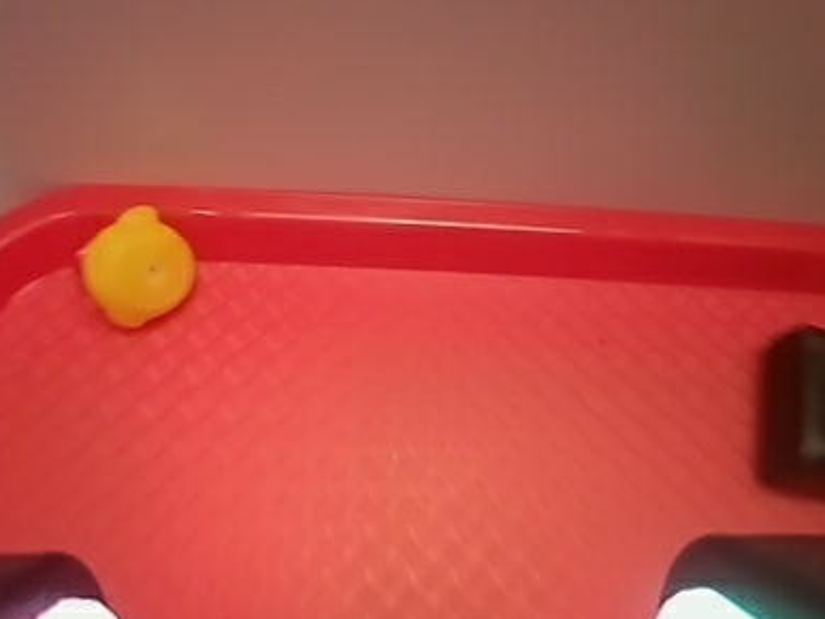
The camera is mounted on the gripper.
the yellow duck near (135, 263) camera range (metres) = 0.210
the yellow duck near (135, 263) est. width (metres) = 0.032
